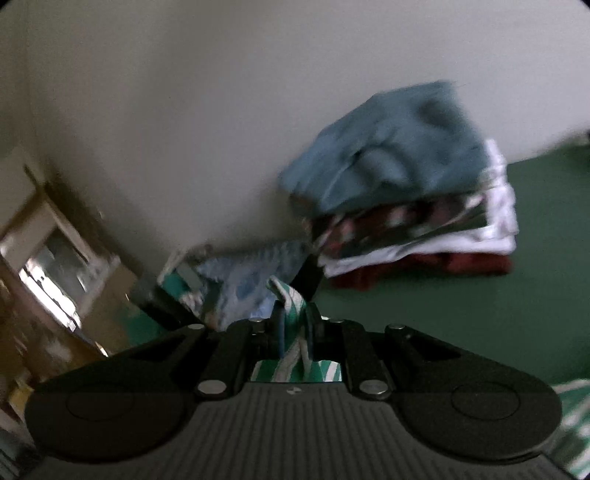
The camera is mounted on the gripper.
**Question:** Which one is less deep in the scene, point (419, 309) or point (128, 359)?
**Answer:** Point (128, 359).

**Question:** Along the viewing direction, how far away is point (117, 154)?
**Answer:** 810 mm.

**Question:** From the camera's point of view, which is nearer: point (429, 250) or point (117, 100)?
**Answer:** Point (429, 250).

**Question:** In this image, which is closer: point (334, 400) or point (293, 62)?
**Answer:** Point (334, 400).

